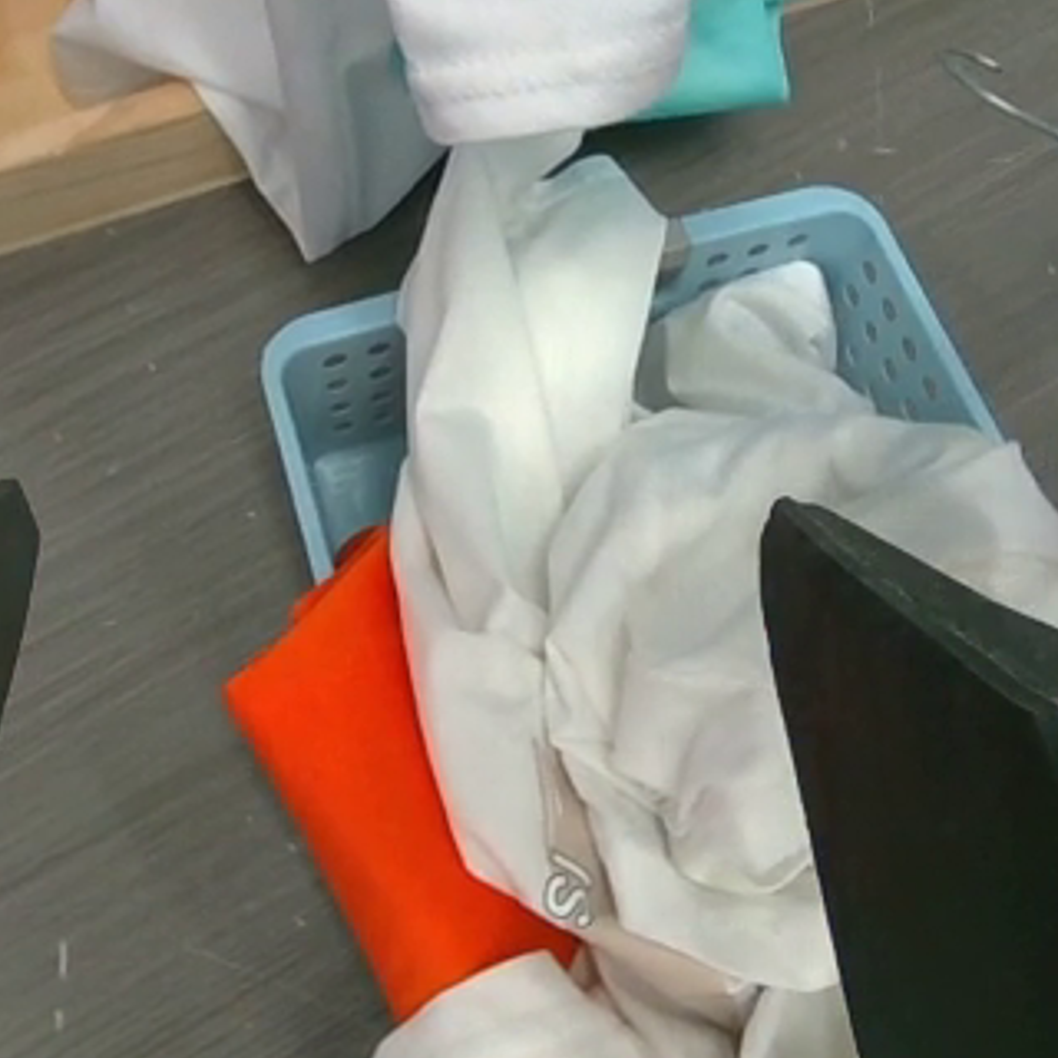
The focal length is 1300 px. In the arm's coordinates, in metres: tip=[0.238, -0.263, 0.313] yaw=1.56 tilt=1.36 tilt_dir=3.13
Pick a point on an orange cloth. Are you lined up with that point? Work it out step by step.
Orange cloth: at (322, 705)
Going straight down, the gripper lands at: (388, 802)
Gap right in the picture ≈ -0.017 m
Gap up in the picture ≈ 0.022 m
Picture right, in the arm's axes = (cos(yaw), sin(yaw)) = (cos(1.56), sin(1.56)) = (0.011, 1.000)
Picture up, in the arm's axes = (-sin(yaw), cos(yaw)) = (-1.000, 0.011)
Move = gap right × picture right + gap up × picture up = -0.017 × (0.011, 1.000) + 0.022 × (-1.000, 0.011) = (-0.022, -0.017) m
Target = tip + move = (0.238, -0.263) + (-0.022, -0.017) = (0.216, -0.280) m
Distance to move = √((-0.022)² + (-0.017)²) = 0.028 m
Lined up (within 0.02 m)? 0.028 ≥ 0.02, so no
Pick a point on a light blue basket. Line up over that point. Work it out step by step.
Light blue basket: at (335, 365)
Going straight down, the gripper lands at: (388, 802)
Gap right in the picture ≈ -0.021 m
Gap up in the picture ≈ 0.141 m
Picture right, in the arm's axes = (cos(yaw), sin(yaw)) = (cos(1.56), sin(1.56)) = (0.011, 1.000)
Picture up, in the arm's axes = (-sin(yaw), cos(yaw)) = (-1.000, 0.011)
Move = gap right × picture right + gap up × picture up = -0.021 × (0.011, 1.000) + 0.141 × (-1.000, 0.011) = (-0.141, -0.019) m
Target = tip + move = (0.238, -0.263) + (-0.141, -0.019) = (0.097, -0.282) m
Distance to move = √((-0.141)² + (-0.019)²) = 0.142 m
Already lined up (within 0.02 m)? 0.142 ≥ 0.02, so no
